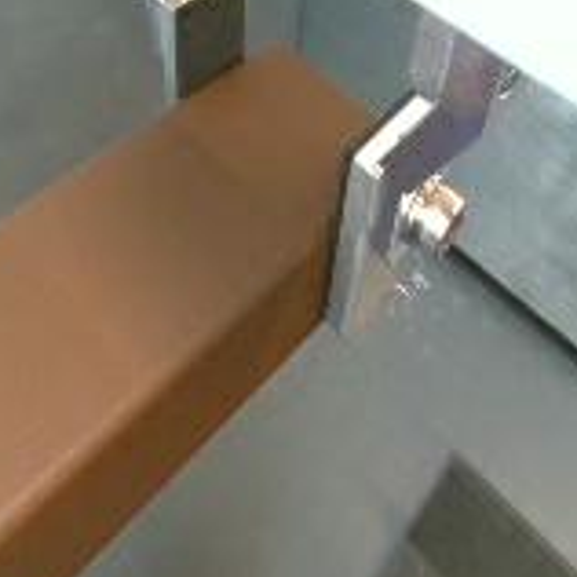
> please estimate depth for the point at (x=89, y=575)
A. 14.2 centimetres
B. 25.6 centimetres
B
> Give the range difference of the point at (x=567, y=334) relative to the point at (x=23, y=498).
A. 26.8 centimetres
B. 39.3 centimetres
A
> Would you say the point at (x=147, y=567) lies more than 40 centimetres from where the camera is?
A. Yes
B. No
B
> Assess if the point at (x=399, y=184) is at a larger distance from the camera than the point at (x=356, y=476).
A. Yes
B. No
B
> If I drew a straight line from the point at (x=147, y=567) to the point at (x=264, y=297), how long would it be?
A. 4.1 centimetres
B. 18.5 centimetres
C. 8.7 centimetres
D. 1.9 centimetres
B
